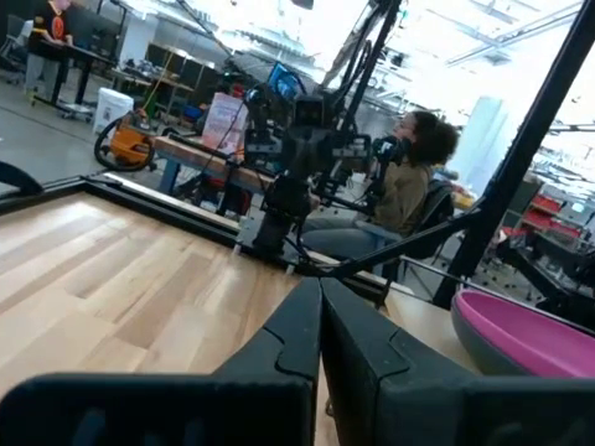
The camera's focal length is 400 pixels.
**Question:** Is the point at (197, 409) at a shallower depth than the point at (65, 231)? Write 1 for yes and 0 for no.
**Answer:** 1

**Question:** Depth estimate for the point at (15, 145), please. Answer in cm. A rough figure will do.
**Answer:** 355

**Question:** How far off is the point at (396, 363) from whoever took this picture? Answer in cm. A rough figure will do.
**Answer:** 6

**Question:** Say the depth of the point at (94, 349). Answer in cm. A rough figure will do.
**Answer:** 37

